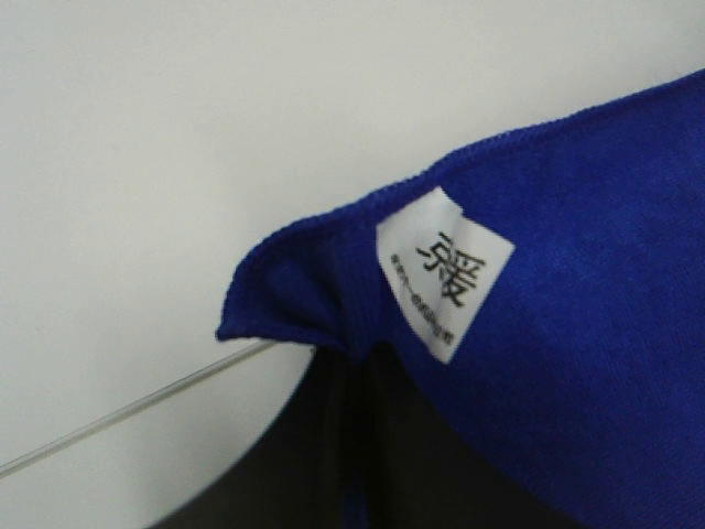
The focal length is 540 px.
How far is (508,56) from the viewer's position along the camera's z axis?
267 millimetres

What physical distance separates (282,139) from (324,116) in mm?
23

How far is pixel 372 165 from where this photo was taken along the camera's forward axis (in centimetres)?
24.2

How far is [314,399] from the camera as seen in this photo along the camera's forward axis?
3.60 inches

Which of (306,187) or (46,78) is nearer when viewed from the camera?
(306,187)

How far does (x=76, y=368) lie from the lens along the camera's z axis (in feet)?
0.679

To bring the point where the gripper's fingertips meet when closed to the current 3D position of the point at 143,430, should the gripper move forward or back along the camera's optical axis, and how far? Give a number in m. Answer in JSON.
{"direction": "forward", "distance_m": 0.073}

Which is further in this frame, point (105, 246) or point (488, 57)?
point (488, 57)

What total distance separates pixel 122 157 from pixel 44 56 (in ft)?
0.299

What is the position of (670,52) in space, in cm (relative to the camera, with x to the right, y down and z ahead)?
(15.1, -8.9, 25.9)

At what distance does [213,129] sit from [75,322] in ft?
0.346

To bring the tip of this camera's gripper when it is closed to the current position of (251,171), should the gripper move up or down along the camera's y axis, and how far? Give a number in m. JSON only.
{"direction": "up", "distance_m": 0.063}

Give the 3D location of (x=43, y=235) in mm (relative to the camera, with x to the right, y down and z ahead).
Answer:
(-133, -2, 239)

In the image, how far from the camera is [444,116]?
0.829ft

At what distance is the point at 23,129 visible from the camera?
27.0 cm

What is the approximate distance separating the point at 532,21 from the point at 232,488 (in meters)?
0.275

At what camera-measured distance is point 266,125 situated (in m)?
0.260

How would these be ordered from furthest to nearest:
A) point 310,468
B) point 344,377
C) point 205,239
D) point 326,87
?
1. point 326,87
2. point 205,239
3. point 344,377
4. point 310,468

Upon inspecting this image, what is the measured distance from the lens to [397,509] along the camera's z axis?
0.208 ft

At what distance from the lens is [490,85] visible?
25.9 cm

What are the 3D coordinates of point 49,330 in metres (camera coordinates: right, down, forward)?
(-0.118, 0.035, 0.216)

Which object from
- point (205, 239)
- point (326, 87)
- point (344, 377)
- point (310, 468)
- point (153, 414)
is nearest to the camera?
point (310, 468)

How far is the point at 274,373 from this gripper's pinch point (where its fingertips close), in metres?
0.086

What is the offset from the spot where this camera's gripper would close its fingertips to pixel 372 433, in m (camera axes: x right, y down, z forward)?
(0.004, 0.001, -0.027)

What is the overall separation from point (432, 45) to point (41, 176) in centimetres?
19.8

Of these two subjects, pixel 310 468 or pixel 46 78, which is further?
pixel 46 78

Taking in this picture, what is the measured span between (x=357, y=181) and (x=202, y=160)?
7.4 cm
